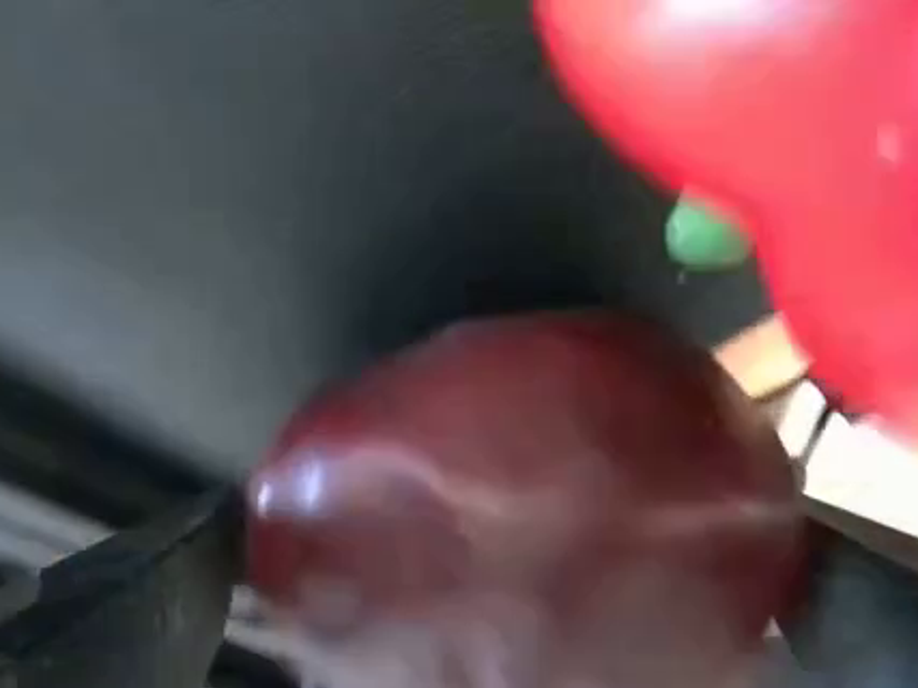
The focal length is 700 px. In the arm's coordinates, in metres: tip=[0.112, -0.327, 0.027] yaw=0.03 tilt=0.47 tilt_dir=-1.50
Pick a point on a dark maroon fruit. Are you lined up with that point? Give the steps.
Dark maroon fruit: pixel (527, 527)
Going straight down, the gripper lands at: (500, 514)
Gap right in the image ≈ 0.001 m
Gap up in the image ≈ 0.024 m
Image right, in the arm's axes = (cos(yaw), sin(yaw)) = (cos(0.03), sin(0.03)) = (1.000, 0.030)
Image up, in the arm's axes = (-sin(yaw), cos(yaw)) = (-0.030, 1.000)
Move = gap right · image right + gap up · image up = 0.001 · (1.000, 0.030) + 0.024 · (-0.030, 1.000) = (0.000, 0.024) m
Target = tip + move = (0.112, -0.327) + (0.000, 0.024) = (0.112, -0.303) m
Distance to move = √(0.000² + 0.024²) = 0.024 m
Lined up (within 0.02 m)? 0.024 ≥ 0.02, so no
